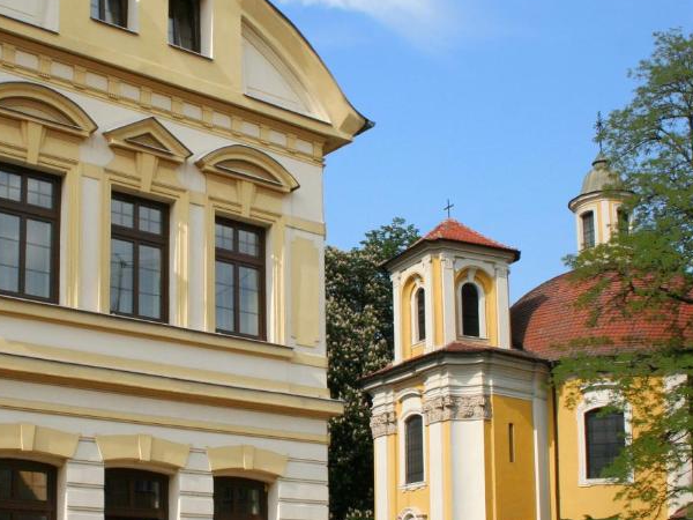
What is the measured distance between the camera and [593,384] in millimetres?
37245

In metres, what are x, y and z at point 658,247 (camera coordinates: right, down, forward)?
(8.09, -0.31, 34.03)

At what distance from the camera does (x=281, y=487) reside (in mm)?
19396

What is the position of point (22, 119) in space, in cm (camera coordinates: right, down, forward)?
(-435, -189, 1726)

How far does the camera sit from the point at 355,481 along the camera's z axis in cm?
5065

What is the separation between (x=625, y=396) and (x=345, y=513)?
1741 centimetres

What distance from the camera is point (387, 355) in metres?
52.1

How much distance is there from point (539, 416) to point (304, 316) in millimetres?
24702

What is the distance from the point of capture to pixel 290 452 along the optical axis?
19.6 m

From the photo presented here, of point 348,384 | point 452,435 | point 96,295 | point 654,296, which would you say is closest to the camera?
point 96,295

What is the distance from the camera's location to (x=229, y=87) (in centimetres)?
1998

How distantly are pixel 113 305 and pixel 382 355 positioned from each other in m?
34.1

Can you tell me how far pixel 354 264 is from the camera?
55731 millimetres

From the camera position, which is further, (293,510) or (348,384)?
(348,384)

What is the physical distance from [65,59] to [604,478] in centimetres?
2862

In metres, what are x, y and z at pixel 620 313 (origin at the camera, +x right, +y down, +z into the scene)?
(7.87, 1.55, 37.60)

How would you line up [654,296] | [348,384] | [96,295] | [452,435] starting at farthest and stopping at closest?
1. [348,384]
2. [452,435]
3. [654,296]
4. [96,295]

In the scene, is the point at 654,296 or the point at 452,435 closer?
the point at 654,296

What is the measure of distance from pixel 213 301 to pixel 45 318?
2.96m

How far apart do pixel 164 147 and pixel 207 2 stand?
9.04ft

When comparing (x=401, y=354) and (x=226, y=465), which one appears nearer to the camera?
(x=226, y=465)

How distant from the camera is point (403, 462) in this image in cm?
4421

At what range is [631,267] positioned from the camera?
116 feet
